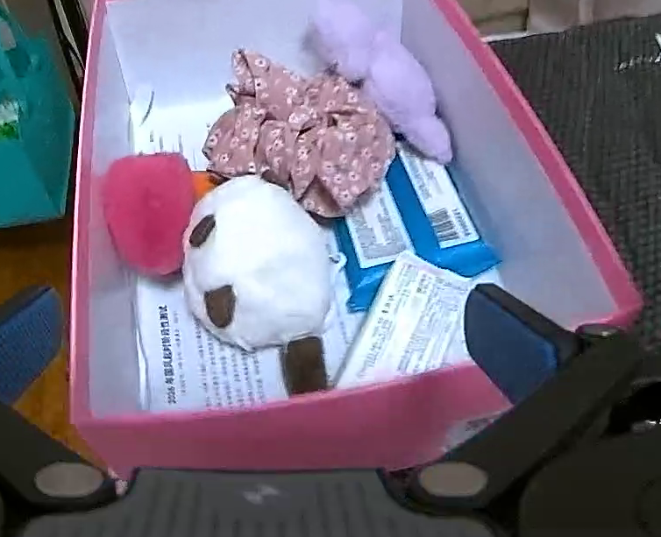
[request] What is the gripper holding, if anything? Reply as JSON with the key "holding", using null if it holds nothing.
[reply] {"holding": null}
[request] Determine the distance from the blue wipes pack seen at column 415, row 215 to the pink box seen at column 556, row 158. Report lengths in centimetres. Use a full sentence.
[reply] From the blue wipes pack seen at column 415, row 215 to the pink box seen at column 556, row 158 it is 11.2 centimeters.
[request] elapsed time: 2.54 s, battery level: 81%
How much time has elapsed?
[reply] The elapsed time is 2.54 s.
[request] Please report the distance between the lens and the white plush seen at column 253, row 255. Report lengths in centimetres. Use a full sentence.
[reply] The white plush seen at column 253, row 255 has a depth from the camera of 29.8 centimeters.
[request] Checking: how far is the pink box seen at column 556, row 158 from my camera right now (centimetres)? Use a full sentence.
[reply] The scene depth at the pink box seen at column 556, row 158 is 26.9 centimeters.
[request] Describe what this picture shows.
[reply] A gripper is positioned at an open pink box containing soft toys, a floral fabric item, some packets and printed paper.
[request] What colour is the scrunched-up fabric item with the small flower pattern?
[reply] It is a dusty pink with small white flowers.
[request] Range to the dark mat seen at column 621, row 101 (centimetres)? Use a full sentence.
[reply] Relative to the camera, the dark mat seen at column 621, row 101 sits at a depth of 45.3 centimeters.
